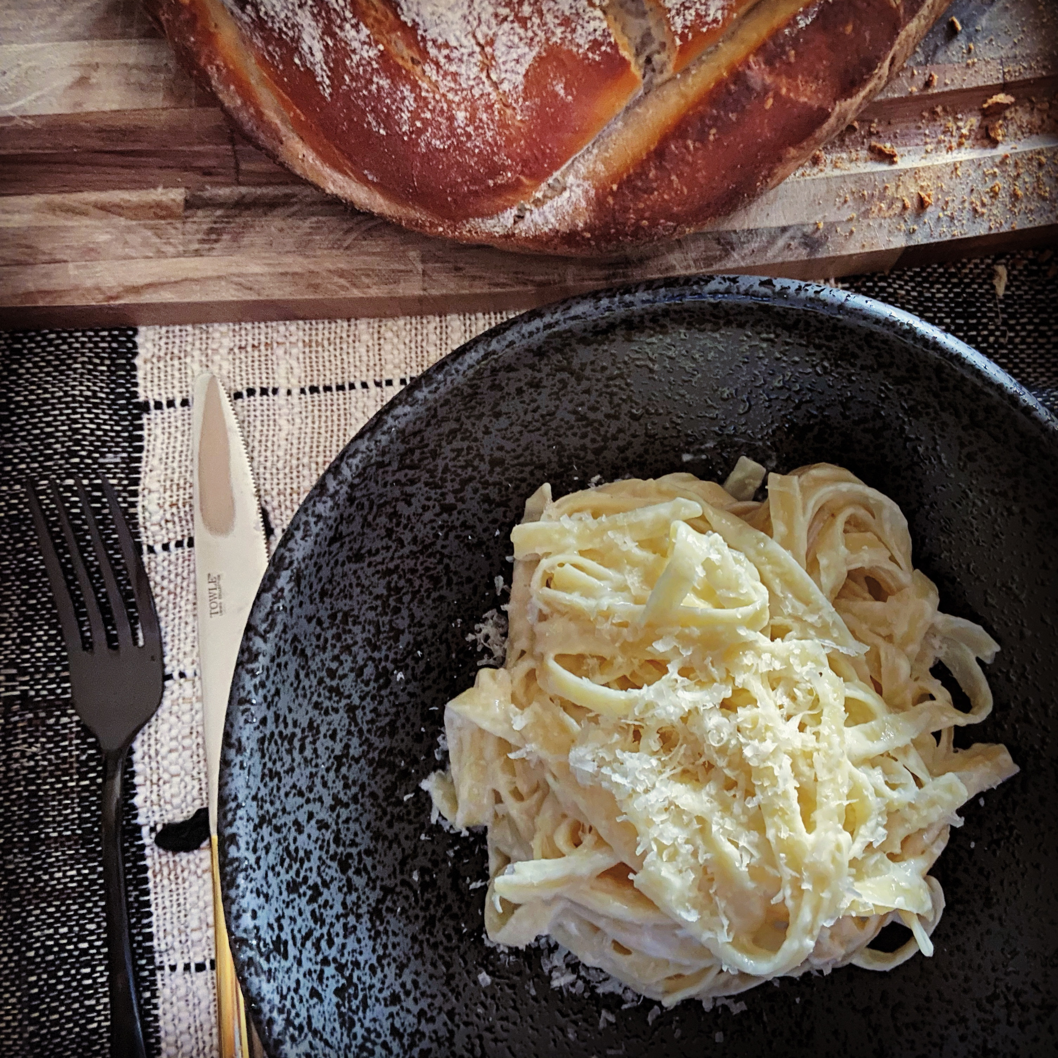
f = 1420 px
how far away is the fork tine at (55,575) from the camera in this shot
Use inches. 15 in
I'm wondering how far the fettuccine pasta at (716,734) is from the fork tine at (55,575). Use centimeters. 19 cm
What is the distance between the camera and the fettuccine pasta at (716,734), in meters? 0.31 m
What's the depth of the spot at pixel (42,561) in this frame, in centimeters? 40 cm
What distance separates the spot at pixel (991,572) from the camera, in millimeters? 339 mm
